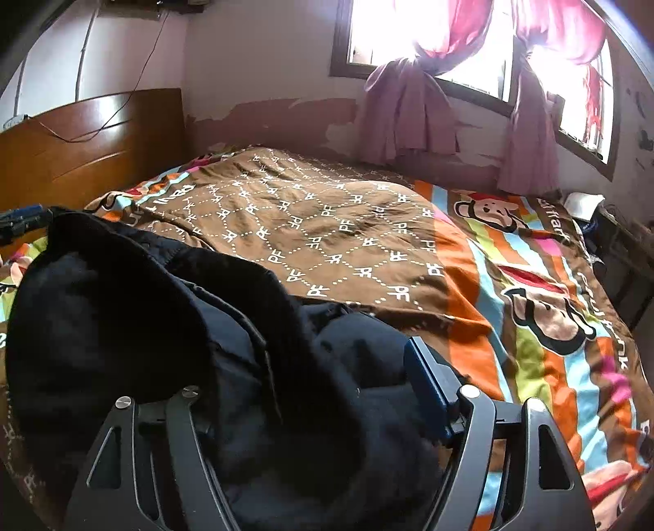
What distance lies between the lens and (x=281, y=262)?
1.405 ft

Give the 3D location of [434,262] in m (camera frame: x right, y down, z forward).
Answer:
(0.162, -0.020, 0.363)

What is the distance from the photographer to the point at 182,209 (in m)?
0.500

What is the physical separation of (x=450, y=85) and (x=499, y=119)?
0.290m

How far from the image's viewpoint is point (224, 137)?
3.833ft

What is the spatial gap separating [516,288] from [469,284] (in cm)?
20.6

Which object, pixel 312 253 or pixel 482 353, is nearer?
pixel 482 353

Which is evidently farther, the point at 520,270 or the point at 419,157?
the point at 419,157

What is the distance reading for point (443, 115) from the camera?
0.866 meters

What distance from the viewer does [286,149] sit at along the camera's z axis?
3.814 feet

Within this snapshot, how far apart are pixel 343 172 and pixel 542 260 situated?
0.796 m

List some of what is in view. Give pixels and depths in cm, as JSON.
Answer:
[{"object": "brown patterned quilt", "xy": [327, 228], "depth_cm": 48.3}, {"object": "striped cartoon bedspread", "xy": [531, 306], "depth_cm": 37.5}]

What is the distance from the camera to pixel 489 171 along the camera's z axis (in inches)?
38.02

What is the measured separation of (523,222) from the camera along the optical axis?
78.6cm

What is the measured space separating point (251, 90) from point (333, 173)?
0.716 metres

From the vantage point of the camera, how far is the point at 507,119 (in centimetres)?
80.0

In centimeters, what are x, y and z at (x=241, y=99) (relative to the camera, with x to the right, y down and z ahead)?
(-46.1, -93.2, 103.4)

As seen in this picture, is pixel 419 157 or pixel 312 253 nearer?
pixel 312 253
